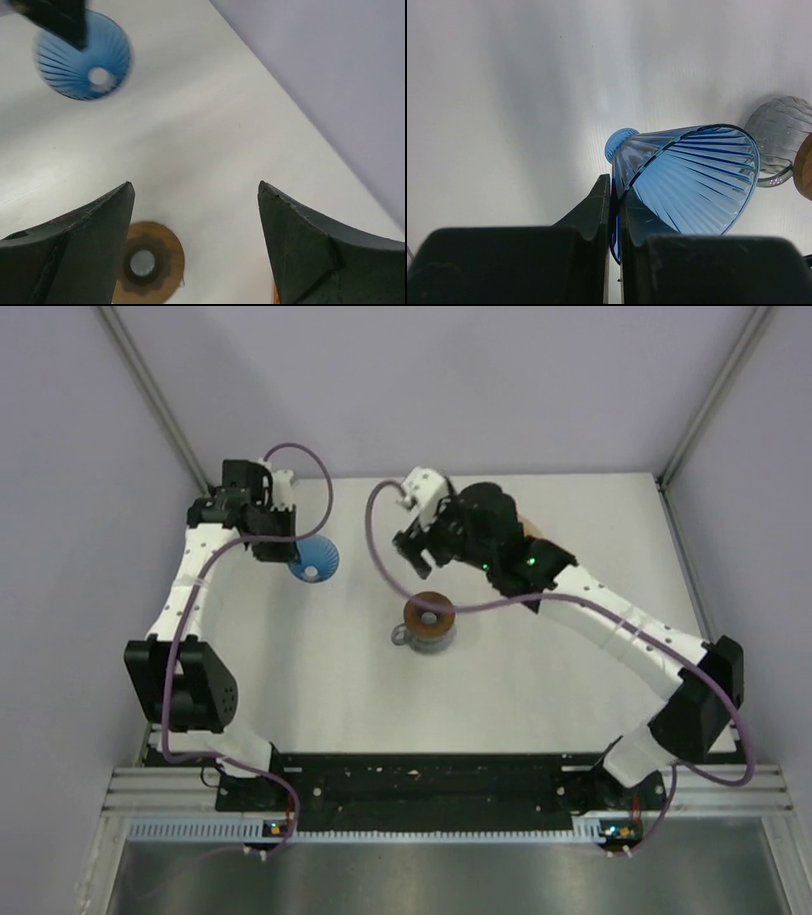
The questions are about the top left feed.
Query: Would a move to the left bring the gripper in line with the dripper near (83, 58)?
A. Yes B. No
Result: A.
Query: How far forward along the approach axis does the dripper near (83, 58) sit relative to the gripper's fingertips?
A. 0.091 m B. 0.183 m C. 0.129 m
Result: B.
